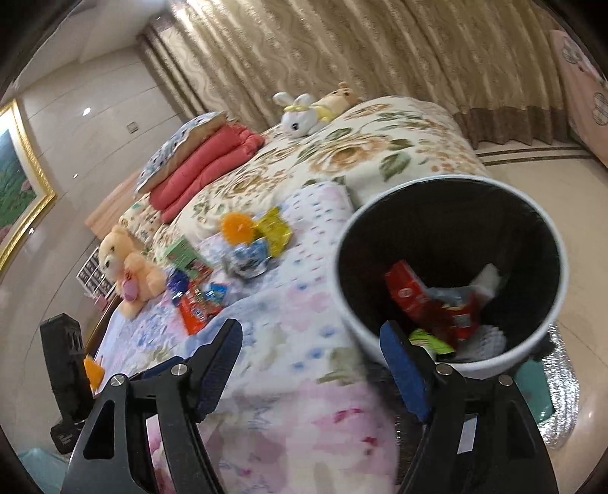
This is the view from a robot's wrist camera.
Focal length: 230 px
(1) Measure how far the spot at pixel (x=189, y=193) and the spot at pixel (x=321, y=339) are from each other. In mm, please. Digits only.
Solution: 968
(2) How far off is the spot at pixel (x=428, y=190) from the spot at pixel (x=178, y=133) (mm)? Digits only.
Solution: 1030
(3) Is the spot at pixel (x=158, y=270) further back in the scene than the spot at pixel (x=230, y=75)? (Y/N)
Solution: N.
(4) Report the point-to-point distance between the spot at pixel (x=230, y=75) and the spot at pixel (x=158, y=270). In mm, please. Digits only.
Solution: 1526
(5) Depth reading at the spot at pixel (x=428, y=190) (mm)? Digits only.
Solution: 218
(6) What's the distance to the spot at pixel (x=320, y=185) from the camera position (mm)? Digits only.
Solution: 425
